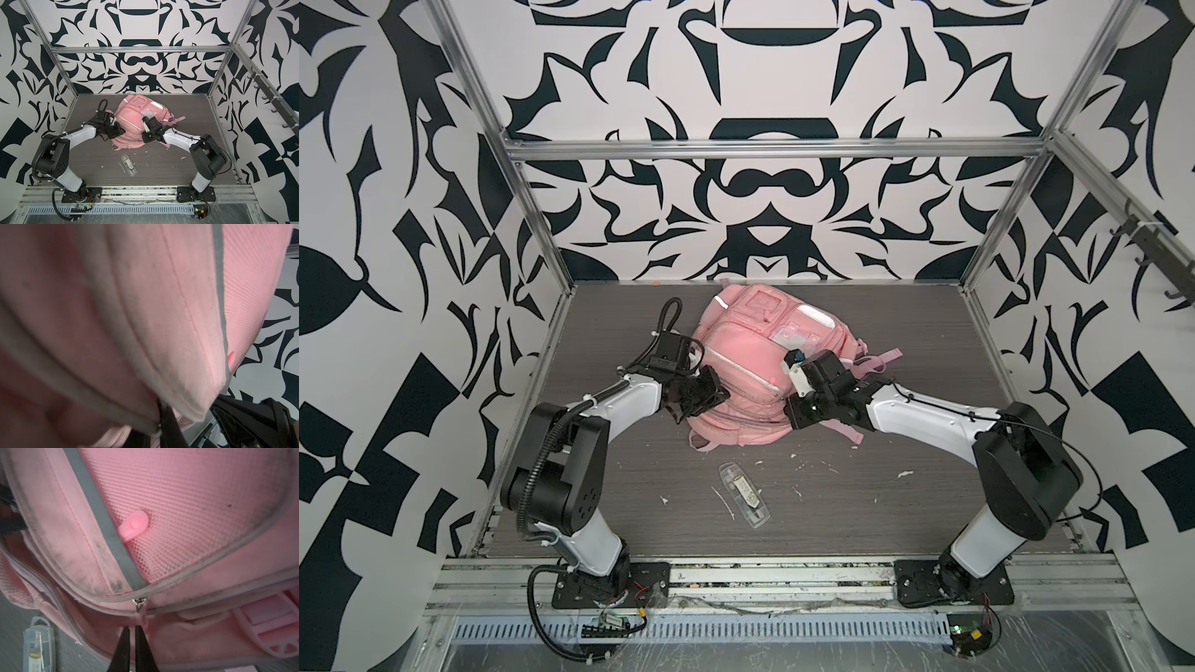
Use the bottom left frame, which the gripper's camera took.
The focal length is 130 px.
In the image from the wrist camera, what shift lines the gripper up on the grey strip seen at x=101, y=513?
Left: 0.021 meters, up: 0.074 meters
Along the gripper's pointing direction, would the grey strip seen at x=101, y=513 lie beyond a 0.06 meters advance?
No
